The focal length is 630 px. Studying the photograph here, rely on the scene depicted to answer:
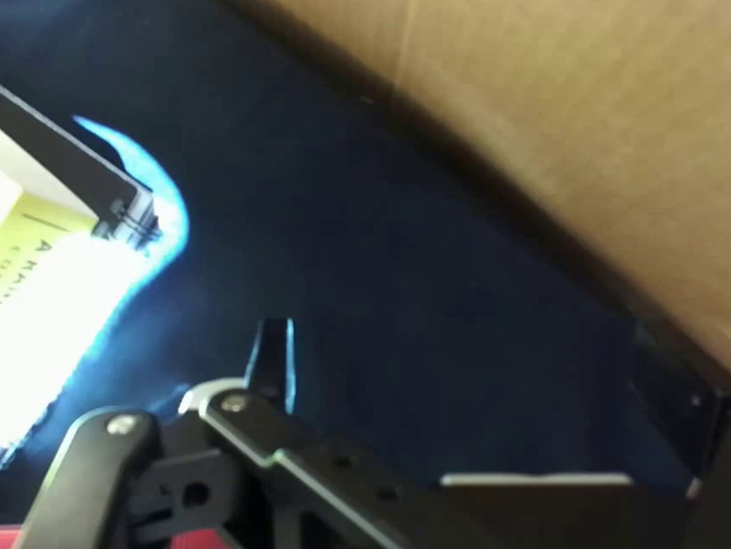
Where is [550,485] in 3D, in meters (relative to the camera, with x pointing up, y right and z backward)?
(-0.033, 0.029, -0.098)

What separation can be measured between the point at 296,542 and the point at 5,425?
154mm

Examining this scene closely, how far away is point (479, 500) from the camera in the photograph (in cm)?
9.2

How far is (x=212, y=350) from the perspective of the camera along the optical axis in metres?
0.21

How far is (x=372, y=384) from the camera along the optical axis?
8.75 inches

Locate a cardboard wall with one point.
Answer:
(697, 171)

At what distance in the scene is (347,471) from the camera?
8.9 centimetres

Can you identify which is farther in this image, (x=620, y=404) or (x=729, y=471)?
(x=620, y=404)

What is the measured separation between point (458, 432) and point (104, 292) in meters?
0.13

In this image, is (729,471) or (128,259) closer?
(729,471)

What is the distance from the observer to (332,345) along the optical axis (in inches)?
8.76

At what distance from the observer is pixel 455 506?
0.268 ft

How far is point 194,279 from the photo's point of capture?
0.22m

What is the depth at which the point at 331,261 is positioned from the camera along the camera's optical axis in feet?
0.75

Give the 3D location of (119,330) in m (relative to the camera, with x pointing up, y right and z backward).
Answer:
(-0.019, -0.085, -0.214)

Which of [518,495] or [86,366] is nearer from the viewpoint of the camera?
[518,495]

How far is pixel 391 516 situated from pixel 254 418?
0.126 ft

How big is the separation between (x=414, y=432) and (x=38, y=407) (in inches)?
5.05
